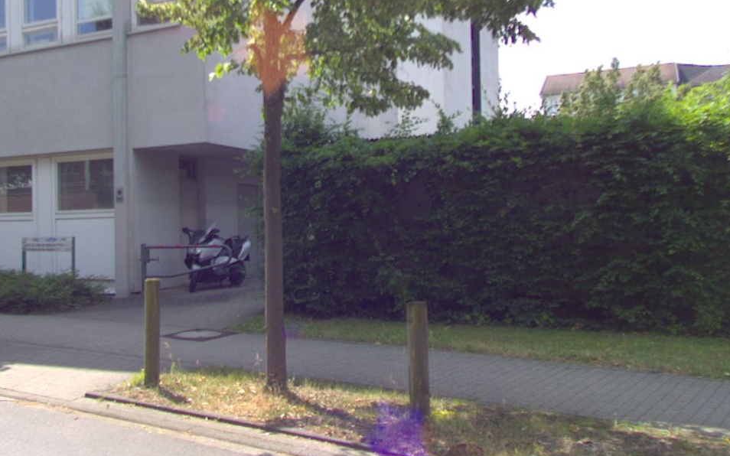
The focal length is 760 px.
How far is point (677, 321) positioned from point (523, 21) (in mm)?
5573

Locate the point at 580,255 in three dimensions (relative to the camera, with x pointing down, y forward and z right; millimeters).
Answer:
(357, 10751, 2804)

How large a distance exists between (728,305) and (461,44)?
440 cm

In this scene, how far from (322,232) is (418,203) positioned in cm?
193

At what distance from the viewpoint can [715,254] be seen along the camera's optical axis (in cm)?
997

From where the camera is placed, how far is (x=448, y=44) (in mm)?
8429

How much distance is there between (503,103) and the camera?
10.9m

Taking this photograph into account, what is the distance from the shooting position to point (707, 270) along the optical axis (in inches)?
386

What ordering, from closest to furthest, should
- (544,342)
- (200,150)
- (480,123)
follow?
(544,342), (480,123), (200,150)

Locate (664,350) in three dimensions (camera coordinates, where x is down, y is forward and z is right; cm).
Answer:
(119, 830, 296)

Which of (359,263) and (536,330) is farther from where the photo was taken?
(359,263)

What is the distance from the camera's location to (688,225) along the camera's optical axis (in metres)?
9.87

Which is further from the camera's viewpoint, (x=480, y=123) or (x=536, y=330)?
(x=480, y=123)

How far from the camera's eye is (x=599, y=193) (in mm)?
11677

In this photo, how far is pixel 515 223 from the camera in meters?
10.5

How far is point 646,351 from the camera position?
8.32m

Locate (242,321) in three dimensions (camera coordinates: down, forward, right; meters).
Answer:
(1.30, 10.77, -1.75)

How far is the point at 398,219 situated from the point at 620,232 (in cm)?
282

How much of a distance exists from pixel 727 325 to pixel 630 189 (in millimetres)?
1864

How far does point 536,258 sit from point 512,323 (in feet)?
2.97

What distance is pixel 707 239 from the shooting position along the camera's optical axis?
32.0 ft

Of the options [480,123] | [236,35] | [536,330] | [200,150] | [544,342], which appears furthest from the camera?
[200,150]

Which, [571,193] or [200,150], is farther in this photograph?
[200,150]
